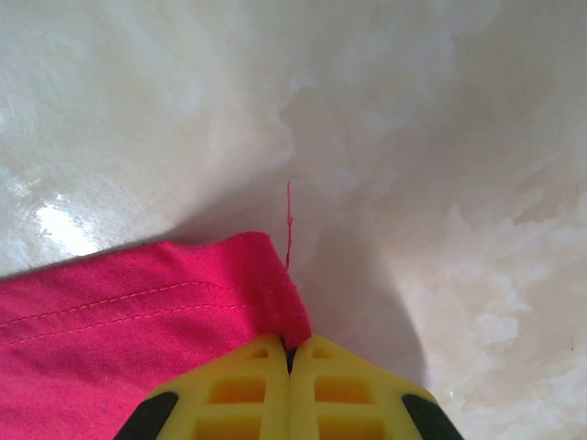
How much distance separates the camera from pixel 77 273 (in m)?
0.101

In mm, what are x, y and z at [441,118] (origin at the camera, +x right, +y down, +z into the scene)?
(39, -27, 91)

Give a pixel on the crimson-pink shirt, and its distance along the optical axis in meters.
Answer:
[120, 348], 0.113 meters

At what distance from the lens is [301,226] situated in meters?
0.103

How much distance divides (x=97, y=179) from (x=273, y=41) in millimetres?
54

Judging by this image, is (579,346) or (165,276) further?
(579,346)

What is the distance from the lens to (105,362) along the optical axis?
4.51 inches

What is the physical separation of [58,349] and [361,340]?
0.100 m

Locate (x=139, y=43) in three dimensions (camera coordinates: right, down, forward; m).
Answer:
(-0.031, -0.038, 0.076)

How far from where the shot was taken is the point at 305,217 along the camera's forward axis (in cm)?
10.1

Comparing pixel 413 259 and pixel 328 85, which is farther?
pixel 413 259

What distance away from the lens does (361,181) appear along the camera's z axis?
98mm

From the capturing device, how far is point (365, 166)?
3.76 inches

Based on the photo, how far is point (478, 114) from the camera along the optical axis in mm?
92

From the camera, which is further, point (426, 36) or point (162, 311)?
point (162, 311)

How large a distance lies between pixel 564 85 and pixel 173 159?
3.95 inches

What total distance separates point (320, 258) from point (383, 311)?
33mm

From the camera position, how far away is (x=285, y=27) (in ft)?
0.254
